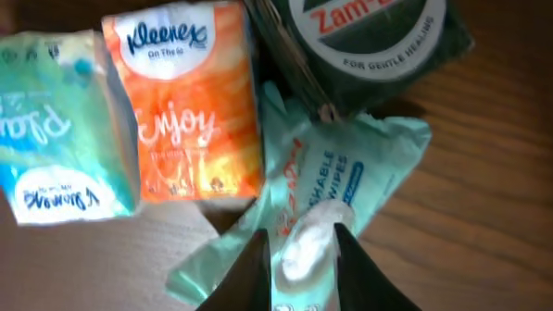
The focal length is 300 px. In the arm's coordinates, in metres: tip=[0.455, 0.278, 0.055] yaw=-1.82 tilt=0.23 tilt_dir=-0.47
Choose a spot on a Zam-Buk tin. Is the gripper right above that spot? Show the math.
Zam-Buk tin: pixel (371, 24)
Going straight down, the gripper lands at: (290, 217)
Offset right in the image ~ 0.027 m
Offset up in the image ~ 0.072 m
Image right, in the arm's axes = (cos(yaw), sin(yaw)) = (cos(-1.82), sin(-1.82)) = (-0.247, -0.969)
Image up, in the arm's axes = (-sin(yaw), cos(yaw)) = (0.969, -0.247)
Move = offset right * image right + offset up * image up = 0.027 * (-0.247, -0.969) + 0.072 * (0.969, -0.247) = (0.063, -0.044) m
Target = tip + move = (0.455, 0.278) + (0.063, -0.044) = (0.518, 0.234) m
Distance to move = sqrt(0.063**2 + (-0.044)**2) = 0.077 m
Lined up (within 0.02 m)? 0.077 >= 0.02, so no
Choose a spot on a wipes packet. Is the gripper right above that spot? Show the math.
Wipes packet: pixel (365, 171)
Going straight down, the gripper lands at: (290, 217)
Offset right in the image ~ 0.030 m
Offset up in the image ~ 0.018 m
Image right, in the arm's axes = (cos(yaw), sin(yaw)) = (cos(-1.82), sin(-1.82)) = (-0.247, -0.969)
Image up, in the arm's axes = (-sin(yaw), cos(yaw)) = (0.969, -0.247)
Move = offset right * image right + offset up * image up = 0.030 * (-0.247, -0.969) + 0.018 * (0.969, -0.247) = (0.010, -0.034) m
Target = tip + move = (0.455, 0.278) + (0.010, -0.034) = (0.465, 0.244) m
Distance to move = sqrt(0.010**2 + (-0.034)**2) = 0.035 m
Lined up (within 0.02 m)? 0.035 >= 0.02, so no
